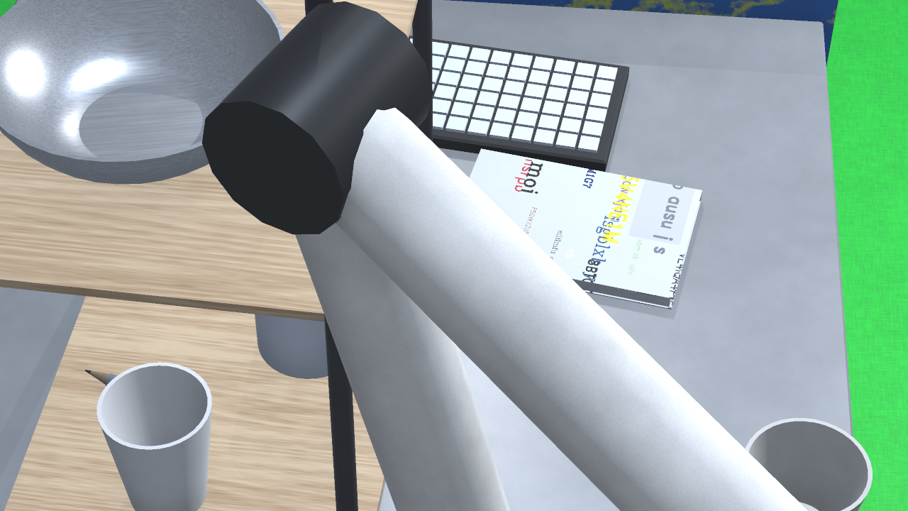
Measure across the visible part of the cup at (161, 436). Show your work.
Physical size: about 7.0 cm
Edge pixels: (105, 436), (209, 436)
Size in the image = 209 - 105 = 104 px
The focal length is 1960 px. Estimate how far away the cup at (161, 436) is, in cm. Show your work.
Distance = focal length * physical size / size in the image = 1960 * 7.0 / 104 = 131.9 cm
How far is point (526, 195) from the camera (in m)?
1.609
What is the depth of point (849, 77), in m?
2.714
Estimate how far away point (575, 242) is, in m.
1.571
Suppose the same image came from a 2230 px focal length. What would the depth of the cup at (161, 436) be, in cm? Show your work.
Distance = focal length * physical size / size in the image = 2230 * 7.0 / 104 = 150.1 cm
